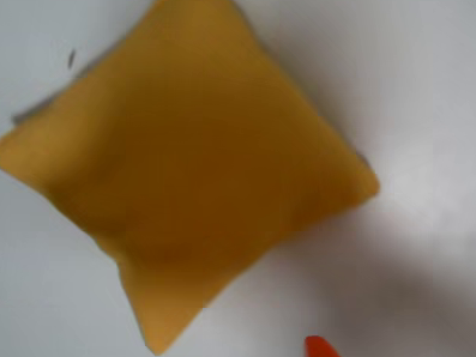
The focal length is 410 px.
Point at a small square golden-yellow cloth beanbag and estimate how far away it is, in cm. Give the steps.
Location: (185, 152)
Edges: (81, 228), (283, 73)
Size in the image = √((283 − 81)² + (228 − 73)²) = 255 px
Real size ≈ 9.3 cm
Depth = focal length × real size / size in the image = 410 × 9.3 / 255 = 15.0 cm
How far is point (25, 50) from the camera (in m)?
0.149
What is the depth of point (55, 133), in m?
0.150
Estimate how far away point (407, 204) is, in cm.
14.9
